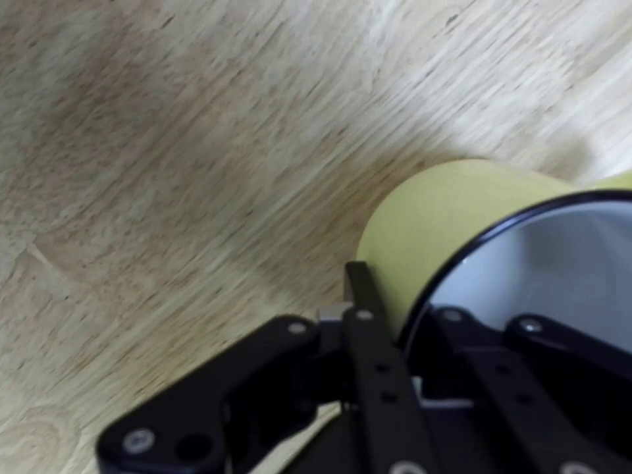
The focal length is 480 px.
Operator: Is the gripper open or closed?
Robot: The gripper looks closed on the wall of the yellow cup.
Operator: Determine whether the spot at (212, 45) is located at a distance greater than 35 centimetres from the camera. (Y/N)
Robot: N
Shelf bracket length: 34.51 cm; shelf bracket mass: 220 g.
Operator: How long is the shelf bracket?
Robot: 34.51 cm
Operator: Distance from the mug at pixel (447, 204) to the spot at (83, 68)? Use centimeters.
Robot: It comes to 14.4 centimetres.
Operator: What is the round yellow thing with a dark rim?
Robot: It looks like an enamel-style mug or cup.
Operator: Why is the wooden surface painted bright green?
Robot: It isn't green; the surface is a light tan wood grain.
Operator: What is the depth value of the spot at (320, 320)? Use centimeters.
Robot: Maybe 13.6 centimetres.
Operator: Tell me the distance between the spot at (212, 45) and the spot at (388, 346). Use centimeters.
Robot: Approximately 13.3 centimetres.
